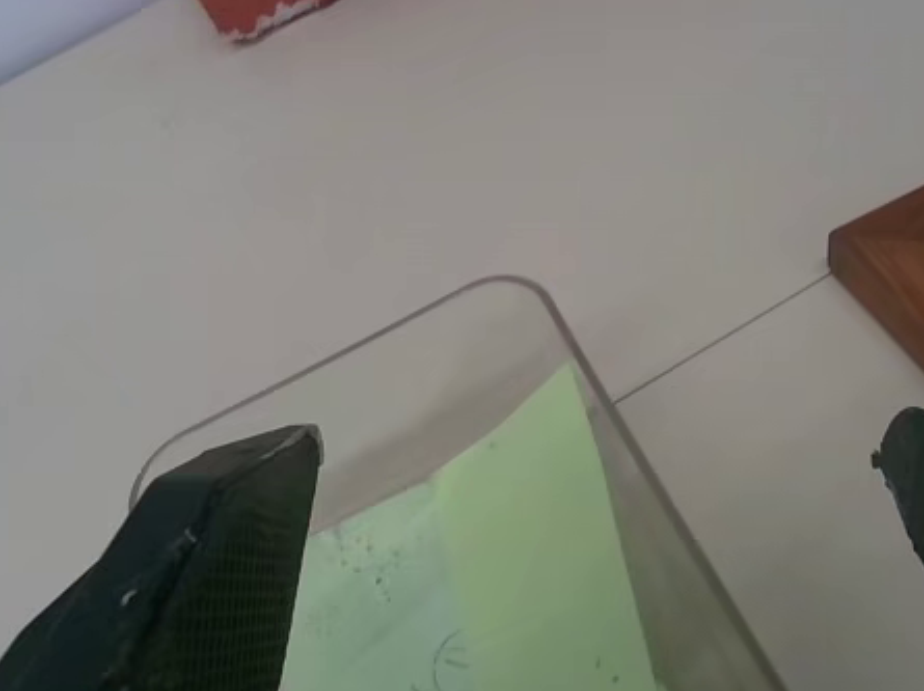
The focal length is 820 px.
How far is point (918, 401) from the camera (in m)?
0.210
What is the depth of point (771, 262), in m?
0.250
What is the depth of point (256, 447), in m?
0.086
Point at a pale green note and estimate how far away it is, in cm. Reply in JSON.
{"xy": [561, 662], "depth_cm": 18.9}
